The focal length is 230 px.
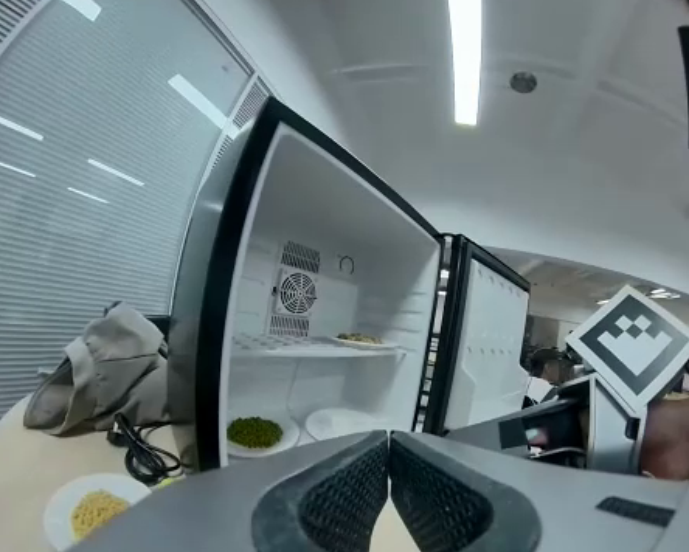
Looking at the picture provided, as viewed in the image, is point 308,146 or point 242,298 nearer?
point 308,146

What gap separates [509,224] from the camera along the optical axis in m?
2.267

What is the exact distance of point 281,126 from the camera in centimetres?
23.2

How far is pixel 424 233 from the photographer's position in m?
0.426

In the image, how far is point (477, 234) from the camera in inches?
94.85

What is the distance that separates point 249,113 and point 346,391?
1.701 meters

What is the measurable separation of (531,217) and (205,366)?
3079mm

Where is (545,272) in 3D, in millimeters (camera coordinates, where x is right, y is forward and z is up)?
(3648, 3393, 196)

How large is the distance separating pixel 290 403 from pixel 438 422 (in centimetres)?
31.3

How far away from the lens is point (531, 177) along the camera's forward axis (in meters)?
2.219

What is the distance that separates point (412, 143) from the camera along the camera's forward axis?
2.963 metres

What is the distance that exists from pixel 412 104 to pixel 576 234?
2.417 meters

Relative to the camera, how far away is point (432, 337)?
0.442 meters

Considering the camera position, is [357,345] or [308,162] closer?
[308,162]

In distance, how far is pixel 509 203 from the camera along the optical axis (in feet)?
7.541

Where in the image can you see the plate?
(93, 506)

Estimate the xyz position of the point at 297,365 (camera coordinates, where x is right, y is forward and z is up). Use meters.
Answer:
(-0.104, 0.474, -0.186)
